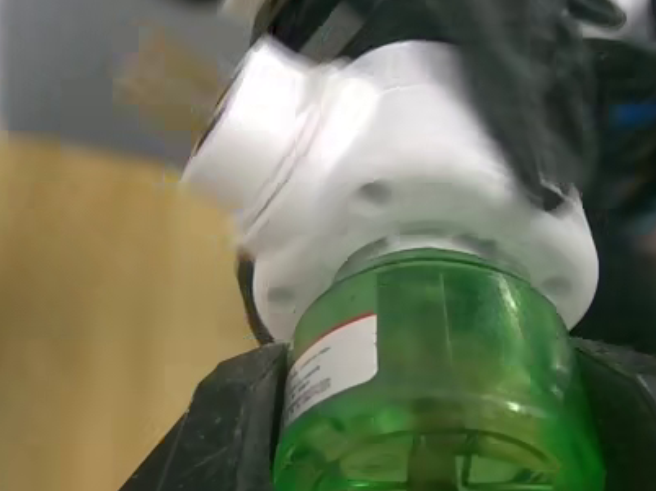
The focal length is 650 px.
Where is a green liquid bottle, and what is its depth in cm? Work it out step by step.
Pixel: (436, 451)
Edges: (284, 411), (588, 411)
Size in pixels = 588 − 284 = 304 px
True size ≈ 3.7 cm
Distance from the camera = focal length × true size / size in pixels = 650 × 3.7 / 304 = 7.9 cm
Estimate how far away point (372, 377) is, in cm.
7.3
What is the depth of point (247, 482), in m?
0.067
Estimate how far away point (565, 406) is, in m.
0.074
